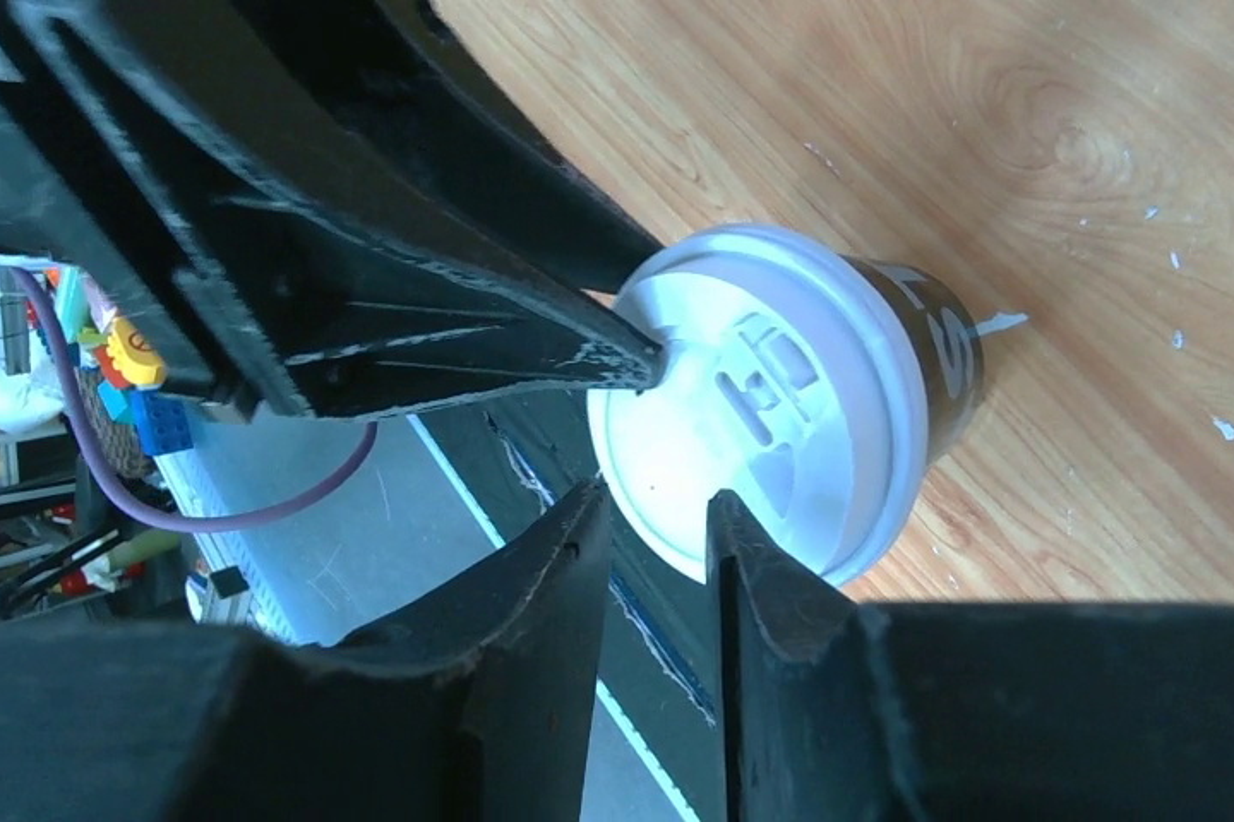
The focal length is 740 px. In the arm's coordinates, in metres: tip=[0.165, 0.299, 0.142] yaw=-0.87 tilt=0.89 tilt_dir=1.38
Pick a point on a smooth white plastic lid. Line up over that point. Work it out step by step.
Smooth white plastic lid: at (780, 418)
Going straight down, the gripper lands at: (726, 466)
Error right in the picture ≈ 0.014 m
Error up in the picture ≈ 0.014 m
Picture right, in the arm's axes = (cos(yaw), sin(yaw)) = (cos(-0.87), sin(-0.87)) = (0.645, -0.764)
Picture up, in the arm's axes = (-sin(yaw), cos(yaw)) = (0.764, 0.645)
Move = error right * picture right + error up * picture up = 0.014 * (0.645, -0.764) + 0.014 * (0.764, 0.645) = (0.020, -0.002) m
New position = tip + move = (0.165, 0.299) + (0.020, -0.002) = (0.185, 0.297) m
Distance to move = sqrt(0.020^2 + (-0.002)^2) = 0.02010 m
Lined up already (within 0.02 m)? 0.02010 >= 0.02, so no
